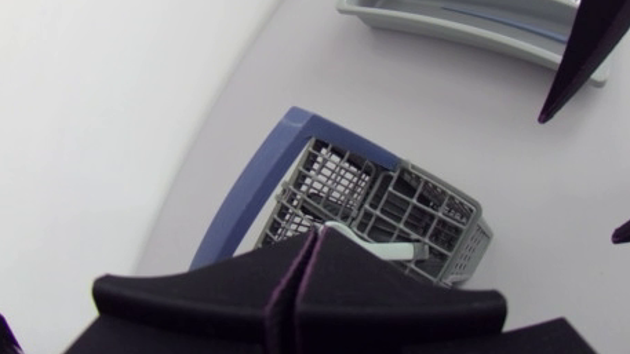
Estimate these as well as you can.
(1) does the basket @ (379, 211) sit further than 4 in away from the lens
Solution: yep
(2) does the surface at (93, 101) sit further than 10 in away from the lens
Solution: yep
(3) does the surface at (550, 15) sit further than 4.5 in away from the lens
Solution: yep
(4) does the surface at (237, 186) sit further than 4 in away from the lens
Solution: yep
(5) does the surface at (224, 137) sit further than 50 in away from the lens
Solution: nope
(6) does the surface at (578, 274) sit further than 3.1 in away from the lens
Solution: yep
